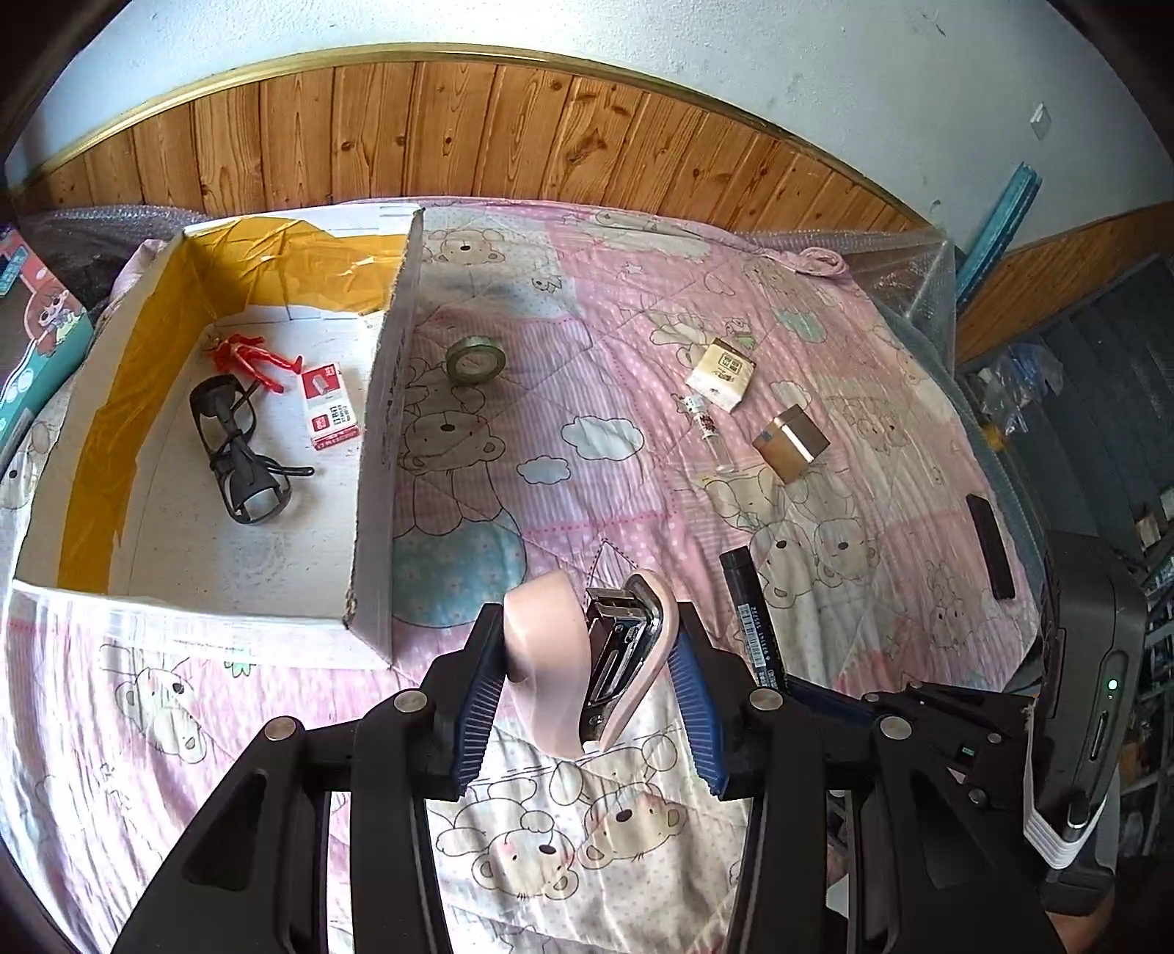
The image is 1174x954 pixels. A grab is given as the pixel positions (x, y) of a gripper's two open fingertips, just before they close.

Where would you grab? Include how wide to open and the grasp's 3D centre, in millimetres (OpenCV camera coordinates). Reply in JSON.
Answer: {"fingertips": [[690, 357], [748, 396]], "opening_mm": 73, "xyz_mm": [137, -124, 440]}

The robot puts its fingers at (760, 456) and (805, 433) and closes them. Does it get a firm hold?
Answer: Yes

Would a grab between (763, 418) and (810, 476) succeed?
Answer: Yes

